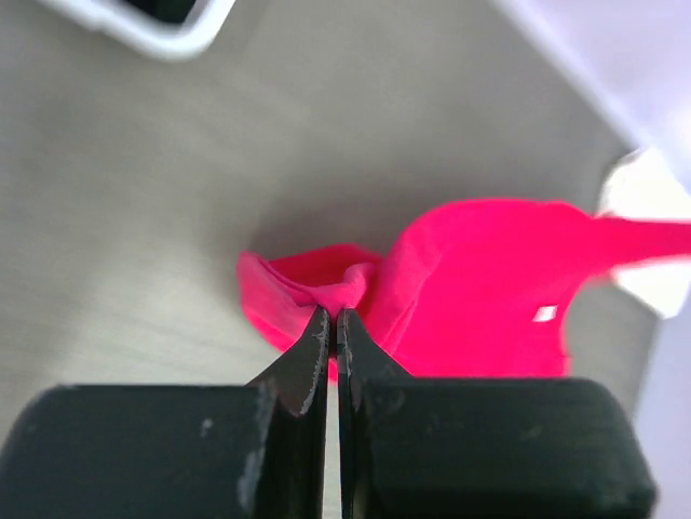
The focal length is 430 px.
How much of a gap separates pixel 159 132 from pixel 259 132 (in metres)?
0.09

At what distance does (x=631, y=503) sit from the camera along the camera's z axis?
0.095ft

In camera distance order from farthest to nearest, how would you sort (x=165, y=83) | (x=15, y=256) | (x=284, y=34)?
(x=284, y=34)
(x=165, y=83)
(x=15, y=256)

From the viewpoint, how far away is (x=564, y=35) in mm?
599

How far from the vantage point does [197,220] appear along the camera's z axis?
38.7 centimetres

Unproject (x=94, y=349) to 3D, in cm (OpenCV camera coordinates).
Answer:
(-21.1, 7.4, 35.2)

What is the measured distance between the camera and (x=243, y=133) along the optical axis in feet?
1.33

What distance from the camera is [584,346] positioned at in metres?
0.69

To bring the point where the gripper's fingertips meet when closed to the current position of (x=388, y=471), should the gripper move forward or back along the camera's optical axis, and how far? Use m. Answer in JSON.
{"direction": "back", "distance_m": 0.117}

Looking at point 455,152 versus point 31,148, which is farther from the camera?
point 455,152

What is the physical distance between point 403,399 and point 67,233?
0.38m

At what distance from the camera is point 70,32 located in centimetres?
33.4

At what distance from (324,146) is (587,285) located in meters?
0.51

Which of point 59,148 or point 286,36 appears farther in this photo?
point 286,36

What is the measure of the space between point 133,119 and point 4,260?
0.15m

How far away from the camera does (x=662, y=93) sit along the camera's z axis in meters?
0.64

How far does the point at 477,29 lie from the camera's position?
545mm

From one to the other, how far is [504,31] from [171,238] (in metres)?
0.51

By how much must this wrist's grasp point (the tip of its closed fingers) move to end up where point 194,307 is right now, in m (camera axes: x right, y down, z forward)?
(-0.136, 0.024, 0.241)

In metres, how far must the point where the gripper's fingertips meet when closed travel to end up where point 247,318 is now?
0.28

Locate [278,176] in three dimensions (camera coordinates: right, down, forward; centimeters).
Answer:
(-6.8, -8.5, 42.3)

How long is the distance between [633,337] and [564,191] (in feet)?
1.09

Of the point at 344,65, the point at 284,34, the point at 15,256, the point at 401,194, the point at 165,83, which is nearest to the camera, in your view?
the point at 15,256

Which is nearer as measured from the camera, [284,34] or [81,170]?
[81,170]

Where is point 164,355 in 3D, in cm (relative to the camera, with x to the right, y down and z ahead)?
(-16.4, 8.4, 37.9)

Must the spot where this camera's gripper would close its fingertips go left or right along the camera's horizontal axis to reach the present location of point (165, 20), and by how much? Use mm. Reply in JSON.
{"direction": "left", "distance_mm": 117}

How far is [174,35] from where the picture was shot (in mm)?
274
